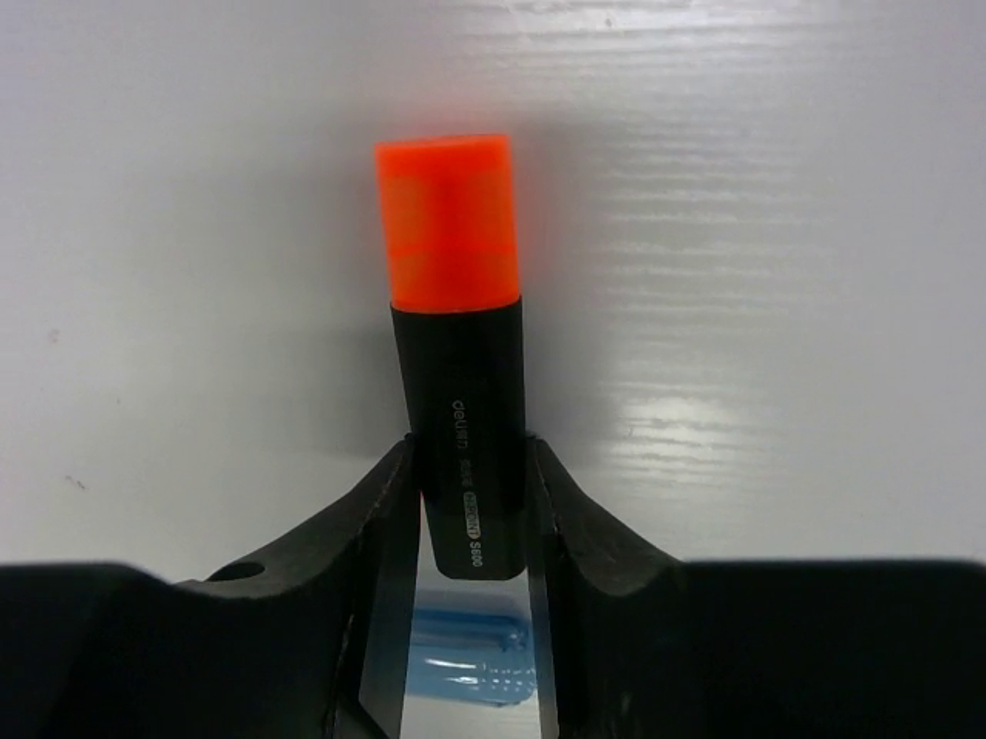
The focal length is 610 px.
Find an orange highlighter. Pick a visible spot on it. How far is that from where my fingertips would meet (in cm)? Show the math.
Where the fingertips would meet: at (474, 453), depth ≈ 14.9 cm
Orange highlighter: at (447, 191), depth ≈ 11.0 cm
Forward = object depth − fingertip depth = 11.0 − 14.9 = -3.9 cm
Right of the fingertips ≈ -0.4 cm
Down from the fingertips ≈ -5.2 cm
Total distance = √(forward² + right² + down²) = √((-3.9)² + (-0.4)² + (-5.2)²) = 6.5 cm
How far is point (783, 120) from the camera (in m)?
0.121
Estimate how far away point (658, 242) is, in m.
0.132
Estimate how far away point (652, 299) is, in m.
0.137
